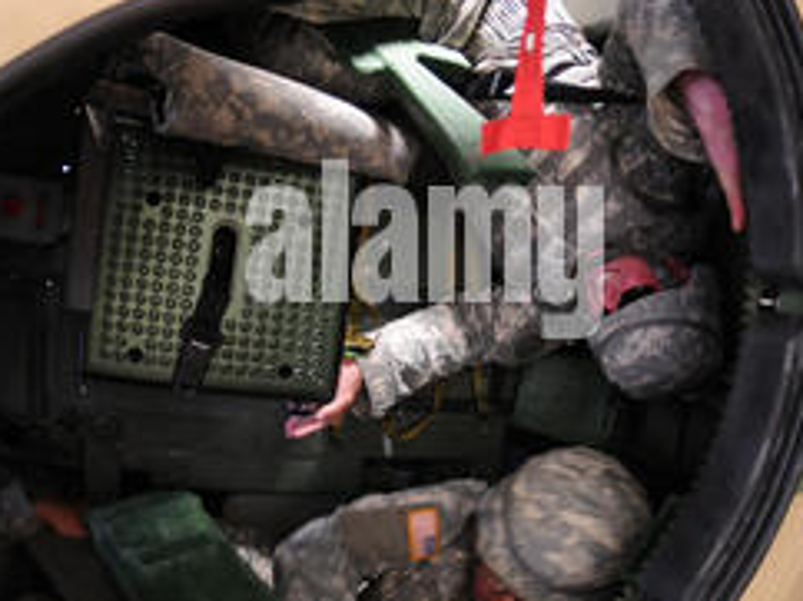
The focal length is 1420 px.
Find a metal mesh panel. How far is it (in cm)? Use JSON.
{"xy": [180, 260], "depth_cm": 178.8}
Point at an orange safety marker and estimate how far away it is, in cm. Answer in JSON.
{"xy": [529, 84], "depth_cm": 162.2}
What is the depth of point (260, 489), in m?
1.99
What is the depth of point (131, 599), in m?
1.75
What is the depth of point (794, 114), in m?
1.46
